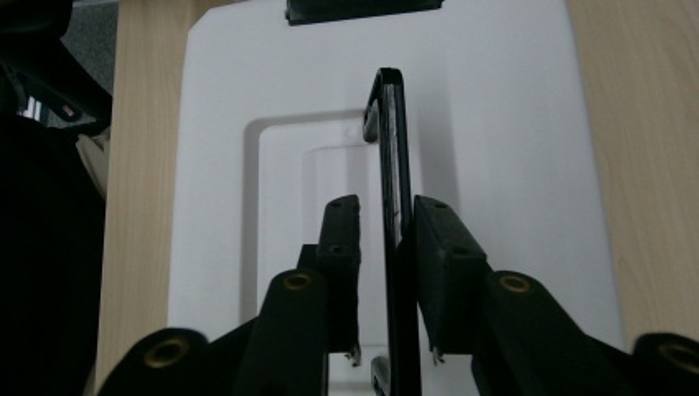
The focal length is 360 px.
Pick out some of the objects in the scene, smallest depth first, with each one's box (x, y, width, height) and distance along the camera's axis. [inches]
1. white plastic box: [168, 0, 455, 394]; 6.5 in
2. black office chair: [0, 0, 112, 396]; 14.8 in

